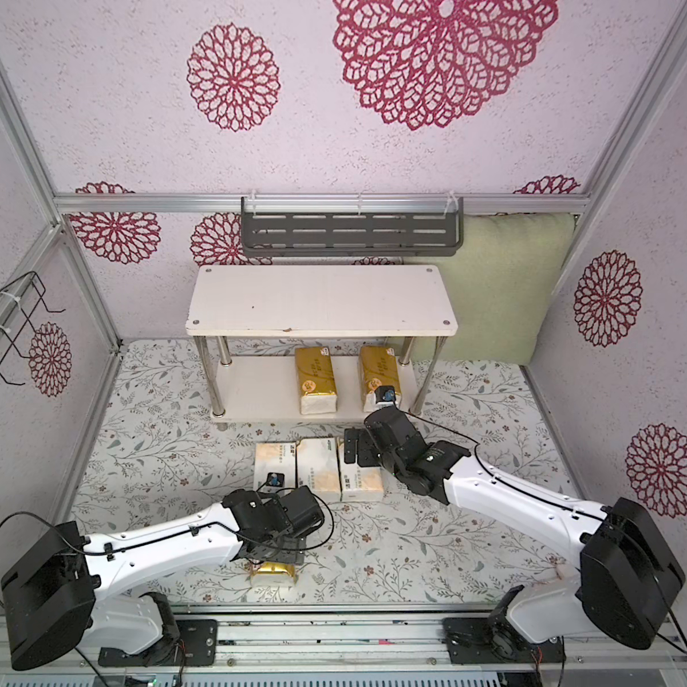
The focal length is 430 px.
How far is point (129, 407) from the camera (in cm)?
109.5
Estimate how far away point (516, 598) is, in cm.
66.3
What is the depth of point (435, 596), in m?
0.808
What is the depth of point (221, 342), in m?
1.039
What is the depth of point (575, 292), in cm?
104.5
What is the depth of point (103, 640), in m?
0.550
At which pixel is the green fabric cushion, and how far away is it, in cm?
(502, 281), 99.9 cm
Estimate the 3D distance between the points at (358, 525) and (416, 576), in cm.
14.6
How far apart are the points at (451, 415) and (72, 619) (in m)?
0.912
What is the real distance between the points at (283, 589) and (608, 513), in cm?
56.5
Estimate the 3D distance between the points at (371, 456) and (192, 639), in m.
0.455
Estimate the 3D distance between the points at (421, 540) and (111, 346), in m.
0.990
